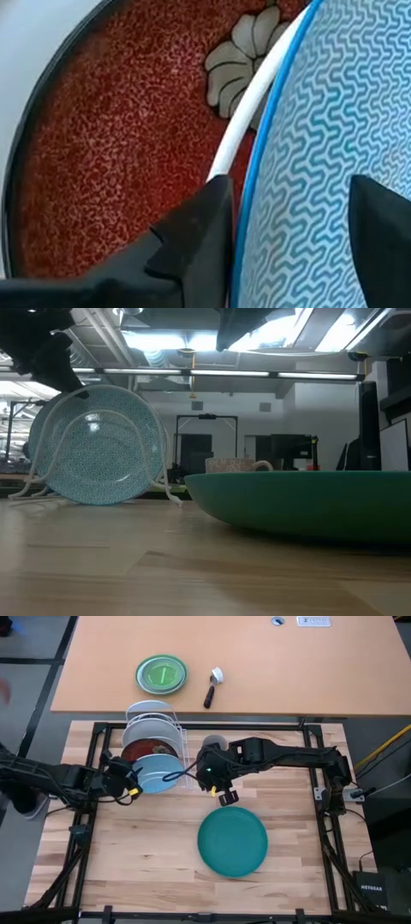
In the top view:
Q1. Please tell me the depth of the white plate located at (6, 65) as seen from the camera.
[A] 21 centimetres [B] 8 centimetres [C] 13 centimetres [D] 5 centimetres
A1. A

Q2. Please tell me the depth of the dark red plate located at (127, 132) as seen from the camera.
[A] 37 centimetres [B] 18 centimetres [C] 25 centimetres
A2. B

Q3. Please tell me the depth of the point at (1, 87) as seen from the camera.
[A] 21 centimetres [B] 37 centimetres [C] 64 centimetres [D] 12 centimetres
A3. A

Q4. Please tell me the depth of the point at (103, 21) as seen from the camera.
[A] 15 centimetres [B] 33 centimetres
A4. A

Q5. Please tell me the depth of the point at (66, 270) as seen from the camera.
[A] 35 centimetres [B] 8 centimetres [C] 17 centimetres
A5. C

